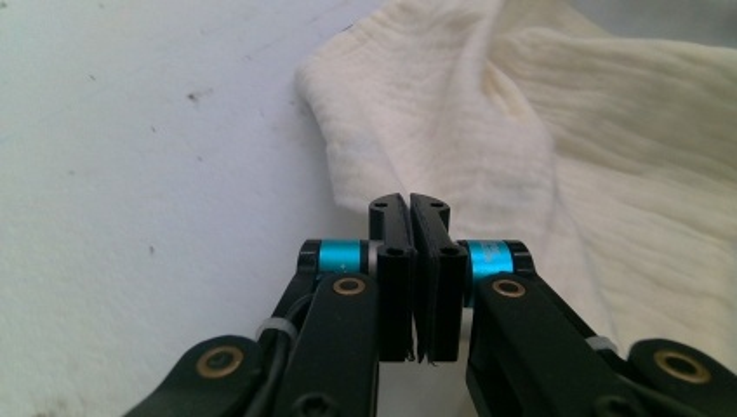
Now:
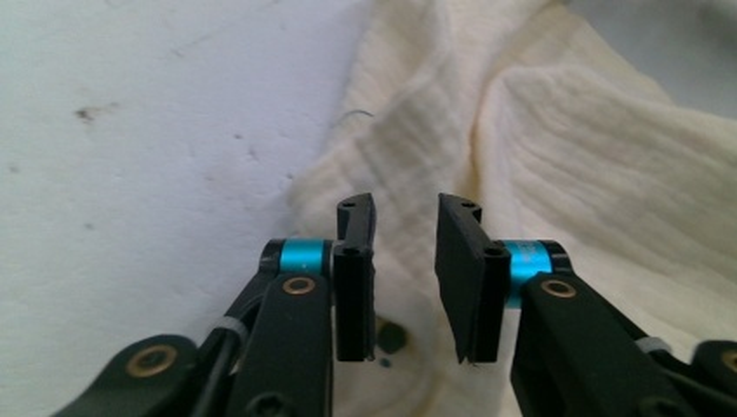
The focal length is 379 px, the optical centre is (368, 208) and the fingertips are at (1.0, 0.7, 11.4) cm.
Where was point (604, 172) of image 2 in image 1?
[565, 98]
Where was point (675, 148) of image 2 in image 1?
[611, 68]
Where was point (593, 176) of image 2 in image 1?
[557, 102]
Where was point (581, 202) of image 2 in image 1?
[551, 123]
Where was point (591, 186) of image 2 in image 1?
[558, 110]
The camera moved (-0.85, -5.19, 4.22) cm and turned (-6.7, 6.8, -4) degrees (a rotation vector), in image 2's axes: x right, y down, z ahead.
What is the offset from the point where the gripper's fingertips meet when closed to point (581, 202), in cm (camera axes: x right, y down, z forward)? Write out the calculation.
Same point in image 1: (551, 123)
Lens distortion: small
With the camera's turn undone = (551, 123) rotated by (6.7, -6.8, 4) degrees = (510, 92)
Parallax in y = 92 - 202 = -110 px
Pixels from centre = 92 - 208 = -116 px
Depth = (focal length * move down - pixels from centre * move ahead) / parallax = (379 * (-5.19) - (-116) * 4.22) / (-110) = (-1967.01 - (-489.52)) / (-110) = -1477.49 / (-110) = 13.4 cm
Right of the camera = (x - centre x) * depth / focal length = (581 - 368) * 13.4 / 379 = 7.5 cm
Down from the camera = (y - centre y) * depth / focal length = (202 - 208) * 13.4 / 379 = -0.2 cm
From the fingertips = (right, down, depth) - fingertips = (7.5, -0.2, 13.4) - (1.0, 0.7, 11.4) = (6.5, -0.9, 2.0) cm
Would the fingertips close on that exact spot? no
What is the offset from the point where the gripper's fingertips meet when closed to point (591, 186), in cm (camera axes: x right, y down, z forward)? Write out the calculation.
Same point in image 1: (558, 110)
Lens distortion: small
With the camera's turn undone = (558, 110) rotated by (6.7, -6.8, 4) degrees = (518, 80)
Parallax in y = 80 - 186 = -106 px
Pixels from centre = 80 - 208 = -128 px
Depth = (focal length * move down - pixels from centre * move ahead) / parallax = (379 * (-5.19) - (-128) * 4.22) / (-106) = (-1967.01 - (-540.16)) / (-106) = -1426.85 / (-106) = 13.5 cm
Right of the camera = (x - centre x) * depth / focal length = (591 - 368) * 13.5 / 379 = 7.9 cm
Down from the camera = (y - centre y) * depth / focal length = (186 - 208) * 13.5 / 379 = -0.8 cm
From the fingertips = (right, down, depth) - fingertips = (7.9, -0.8, 13.5) - (1.0, 0.7, 11.4) = (6.9, -1.5, 2.1) cm
Would the fingertips close on that exact spot? no
